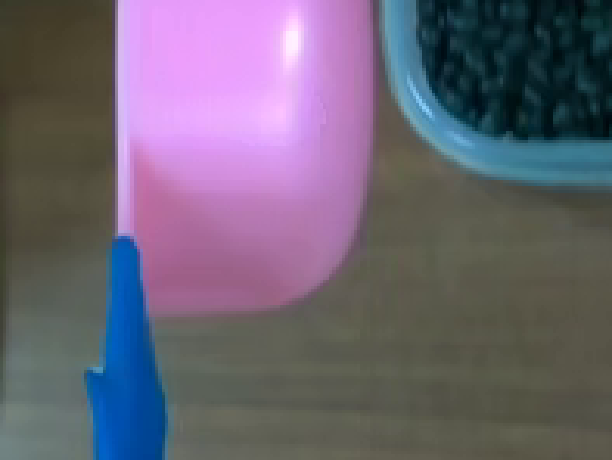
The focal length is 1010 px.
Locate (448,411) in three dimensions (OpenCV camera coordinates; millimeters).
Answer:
(50, 66, 382)

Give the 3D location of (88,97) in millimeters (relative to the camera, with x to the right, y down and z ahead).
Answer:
(-94, -57, 425)

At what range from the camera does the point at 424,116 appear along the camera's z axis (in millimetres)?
336

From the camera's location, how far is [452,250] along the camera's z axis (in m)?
0.398

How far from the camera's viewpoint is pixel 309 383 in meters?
0.388

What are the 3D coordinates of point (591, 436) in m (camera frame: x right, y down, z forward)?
(0.098, 0.072, 0.377)

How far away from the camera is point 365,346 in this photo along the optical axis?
390 millimetres

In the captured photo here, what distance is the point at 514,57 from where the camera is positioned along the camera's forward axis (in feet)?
1.140

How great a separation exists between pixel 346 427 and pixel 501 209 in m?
0.102

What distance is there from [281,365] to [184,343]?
3.8cm

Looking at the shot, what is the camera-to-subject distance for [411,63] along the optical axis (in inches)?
13.40

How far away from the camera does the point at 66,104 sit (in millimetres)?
425

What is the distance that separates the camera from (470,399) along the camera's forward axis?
38.3cm

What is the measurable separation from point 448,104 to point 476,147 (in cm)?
1.9

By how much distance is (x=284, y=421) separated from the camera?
385mm

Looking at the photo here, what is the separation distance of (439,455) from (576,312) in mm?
72
